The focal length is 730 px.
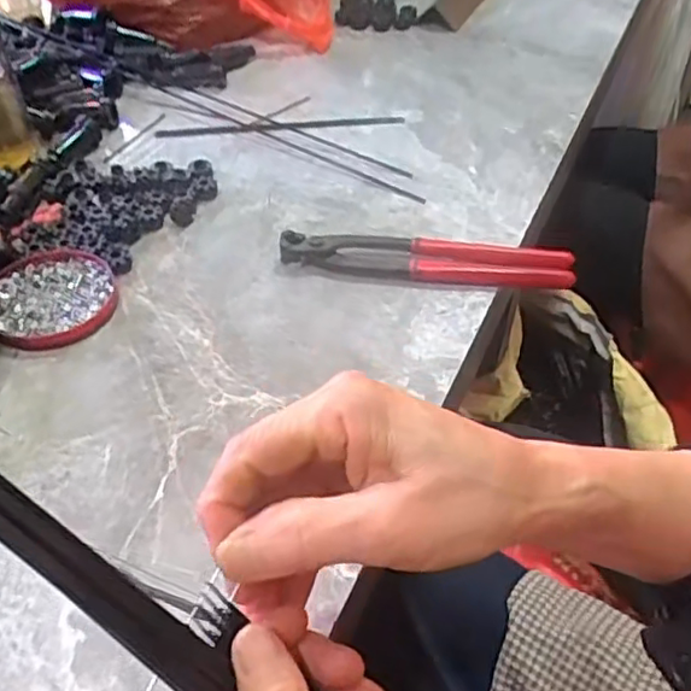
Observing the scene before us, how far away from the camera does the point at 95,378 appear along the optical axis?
44.2 cm

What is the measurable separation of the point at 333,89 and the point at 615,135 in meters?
0.392

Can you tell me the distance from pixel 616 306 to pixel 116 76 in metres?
0.594

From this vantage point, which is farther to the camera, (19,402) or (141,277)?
(141,277)

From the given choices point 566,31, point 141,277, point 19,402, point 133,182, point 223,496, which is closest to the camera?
point 223,496

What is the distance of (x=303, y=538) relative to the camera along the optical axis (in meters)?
0.234

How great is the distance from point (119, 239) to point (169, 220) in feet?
0.129

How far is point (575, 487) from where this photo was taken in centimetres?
26.3

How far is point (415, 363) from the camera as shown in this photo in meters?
0.445

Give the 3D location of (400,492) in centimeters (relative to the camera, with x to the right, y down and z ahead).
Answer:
(1.8, 4.8, 23.8)

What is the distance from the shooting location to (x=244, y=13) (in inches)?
28.09

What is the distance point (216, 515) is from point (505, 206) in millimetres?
389

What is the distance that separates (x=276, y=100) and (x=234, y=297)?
255 mm

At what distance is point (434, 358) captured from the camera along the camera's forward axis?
44.9cm

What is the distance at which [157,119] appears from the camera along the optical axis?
0.651m

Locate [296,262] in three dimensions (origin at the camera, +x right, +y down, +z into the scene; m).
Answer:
(-0.034, -0.057, 0.502)

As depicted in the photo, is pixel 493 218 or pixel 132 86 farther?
pixel 132 86

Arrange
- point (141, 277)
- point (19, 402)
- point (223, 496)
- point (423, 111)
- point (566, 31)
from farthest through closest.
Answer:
1. point (566, 31)
2. point (423, 111)
3. point (141, 277)
4. point (19, 402)
5. point (223, 496)

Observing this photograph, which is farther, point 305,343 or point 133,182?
point 133,182

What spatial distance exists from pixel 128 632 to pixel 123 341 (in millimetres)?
270

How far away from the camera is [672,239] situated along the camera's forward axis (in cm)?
79.7

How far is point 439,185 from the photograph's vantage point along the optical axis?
22.34 inches

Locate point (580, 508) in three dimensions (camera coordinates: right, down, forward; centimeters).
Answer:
(8.7, 6.0, 26.4)
